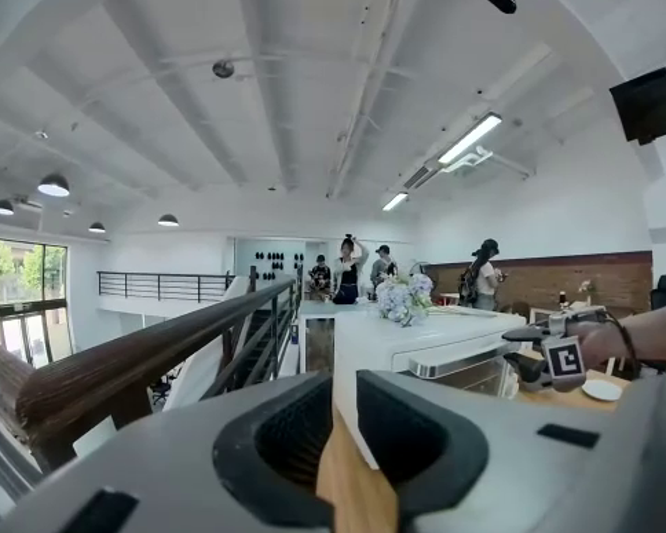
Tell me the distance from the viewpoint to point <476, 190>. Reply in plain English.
That's 3.85 m.
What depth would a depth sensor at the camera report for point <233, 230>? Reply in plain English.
Its depth is about 5.87 m.
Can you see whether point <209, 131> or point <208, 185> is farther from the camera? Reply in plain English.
Point <208, 185> sits farther back.
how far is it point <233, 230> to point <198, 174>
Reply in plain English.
I get 1.90 m.
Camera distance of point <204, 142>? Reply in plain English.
Close to 3.39 m.
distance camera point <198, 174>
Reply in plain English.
5.00 m from the camera.
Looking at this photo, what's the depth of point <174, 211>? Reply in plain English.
About 5.45 m from the camera.
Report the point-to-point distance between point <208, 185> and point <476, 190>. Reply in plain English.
Close to 7.26 m.
